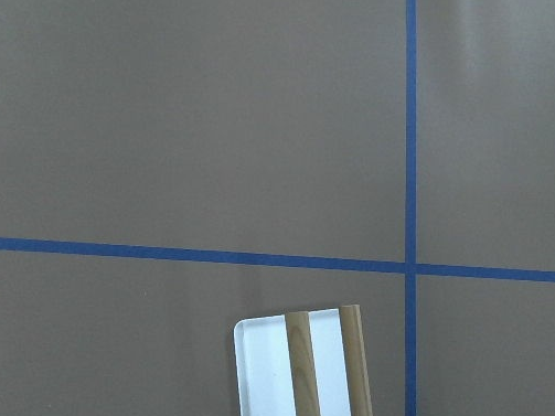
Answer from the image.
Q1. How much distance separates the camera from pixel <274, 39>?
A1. The depth is 49.7 cm.

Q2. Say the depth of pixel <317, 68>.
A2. Maybe 49.5 cm.

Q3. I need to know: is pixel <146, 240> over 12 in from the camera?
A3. Yes

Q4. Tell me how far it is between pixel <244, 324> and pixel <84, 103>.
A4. About 23.8 cm, straight-line.

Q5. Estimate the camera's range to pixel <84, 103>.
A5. Close to 46.2 cm.

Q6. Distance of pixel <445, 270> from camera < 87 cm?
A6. Yes

